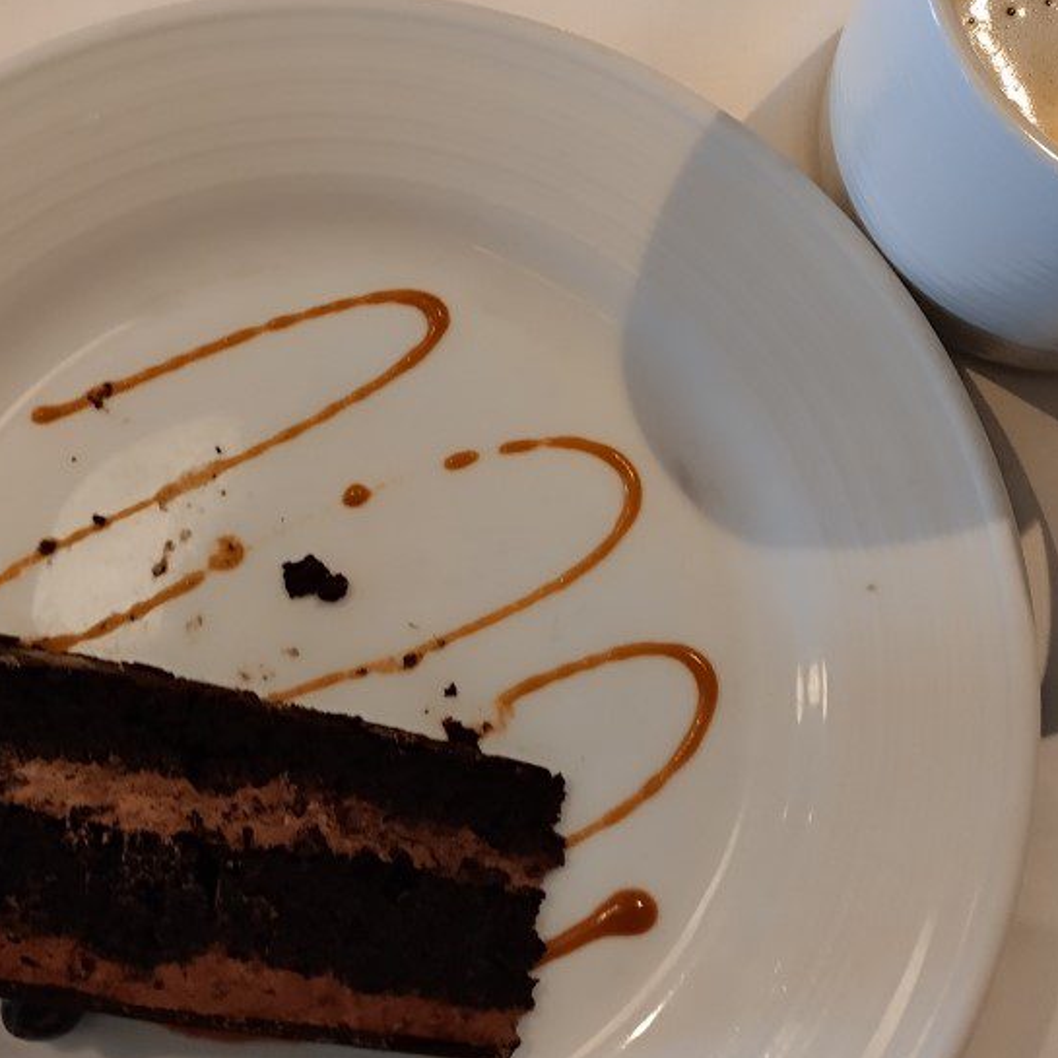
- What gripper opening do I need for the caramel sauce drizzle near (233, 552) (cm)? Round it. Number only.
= 11
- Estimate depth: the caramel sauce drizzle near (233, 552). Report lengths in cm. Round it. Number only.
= 30
